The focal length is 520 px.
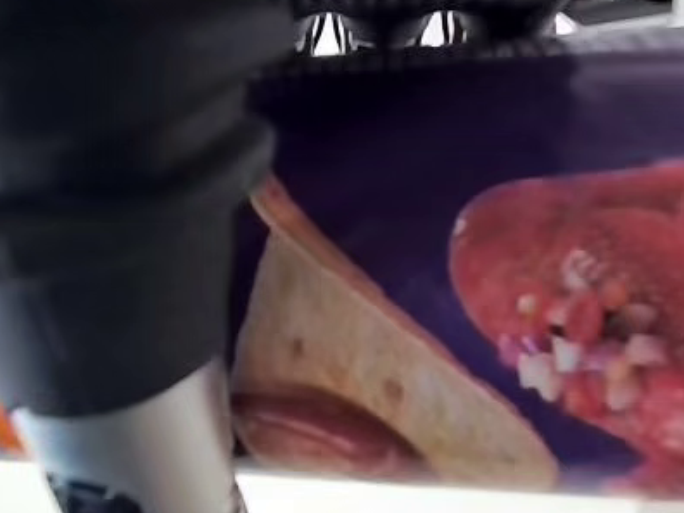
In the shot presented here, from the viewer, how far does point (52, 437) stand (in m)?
0.06

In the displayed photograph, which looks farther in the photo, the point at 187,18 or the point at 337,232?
the point at 337,232

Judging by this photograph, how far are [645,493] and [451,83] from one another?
0.220 feet

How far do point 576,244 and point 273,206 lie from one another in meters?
0.04

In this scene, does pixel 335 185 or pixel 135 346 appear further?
pixel 335 185

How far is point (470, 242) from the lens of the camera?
0.08m

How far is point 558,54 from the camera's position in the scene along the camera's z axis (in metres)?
0.08

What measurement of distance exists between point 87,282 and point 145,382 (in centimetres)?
1.6

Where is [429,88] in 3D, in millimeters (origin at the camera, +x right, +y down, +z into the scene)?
(12, -24, 78)

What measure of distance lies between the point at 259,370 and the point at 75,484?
1.21 inches

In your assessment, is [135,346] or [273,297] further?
[273,297]

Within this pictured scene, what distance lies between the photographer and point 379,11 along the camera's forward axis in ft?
0.29

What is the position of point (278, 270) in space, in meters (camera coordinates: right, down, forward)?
(-0.010, 0.002, 0.080)

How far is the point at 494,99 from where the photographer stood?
0.08m

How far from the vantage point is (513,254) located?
77 millimetres

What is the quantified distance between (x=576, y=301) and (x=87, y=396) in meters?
0.07

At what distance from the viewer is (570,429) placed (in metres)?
0.08

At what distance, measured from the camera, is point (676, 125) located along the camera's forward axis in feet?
0.25

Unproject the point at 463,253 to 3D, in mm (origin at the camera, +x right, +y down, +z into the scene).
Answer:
(17, 0, 78)

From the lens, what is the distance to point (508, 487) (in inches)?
3.26

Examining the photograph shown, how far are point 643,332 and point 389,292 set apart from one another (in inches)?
1.34
